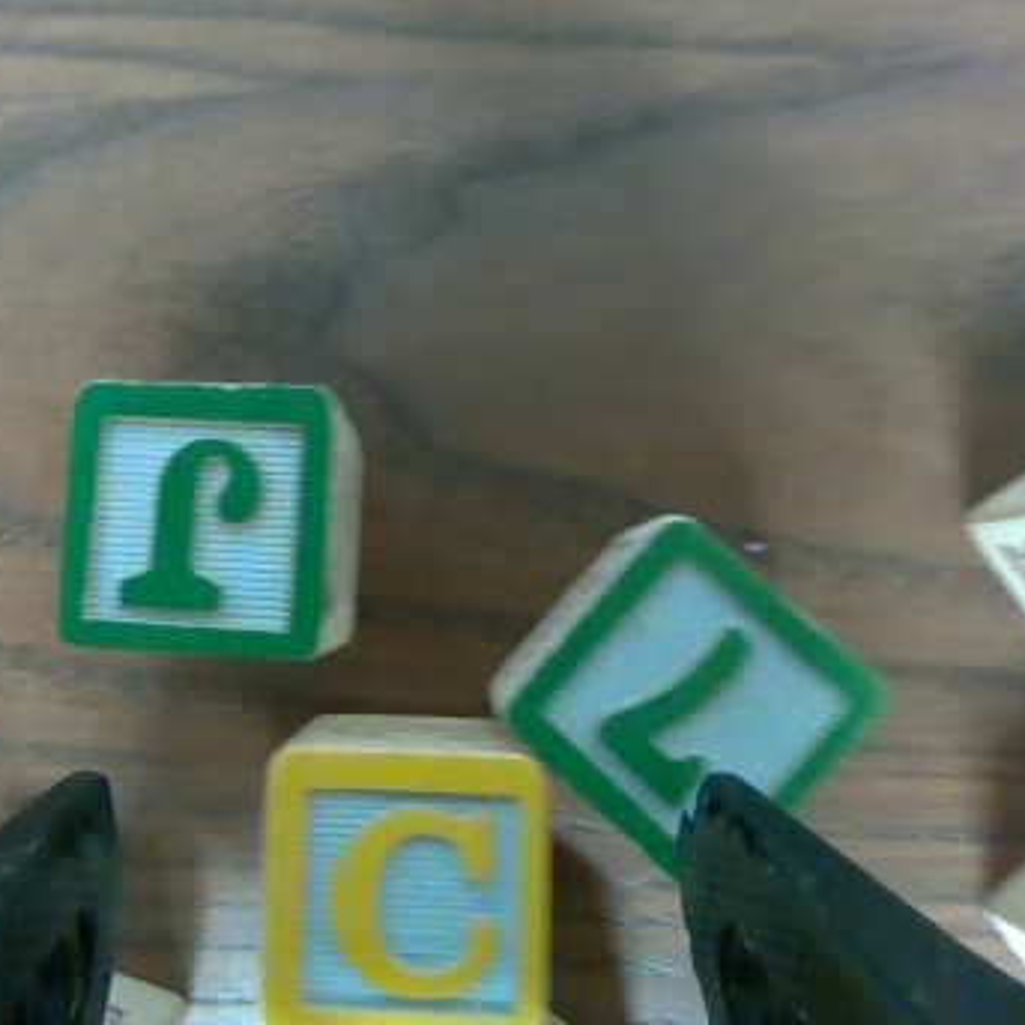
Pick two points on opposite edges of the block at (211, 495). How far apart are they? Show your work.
True size ≈ 2.9 cm
Endpoints: (206, 651), (216, 385)
Apparent size = √((216 - 206)² + (651 - 385)²) = 266 px
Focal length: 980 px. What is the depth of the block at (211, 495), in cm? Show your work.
Depth = focal length × true size / apparent size = 980 × 2.9 / 266 = 10.7 cm
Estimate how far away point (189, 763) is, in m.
0.134
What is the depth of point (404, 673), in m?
0.134
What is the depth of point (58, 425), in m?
0.141
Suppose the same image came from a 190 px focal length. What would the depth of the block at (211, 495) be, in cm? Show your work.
Depth = focal length × true size / apparent size = 190 × 2.9 / 266 = 2.1 cm
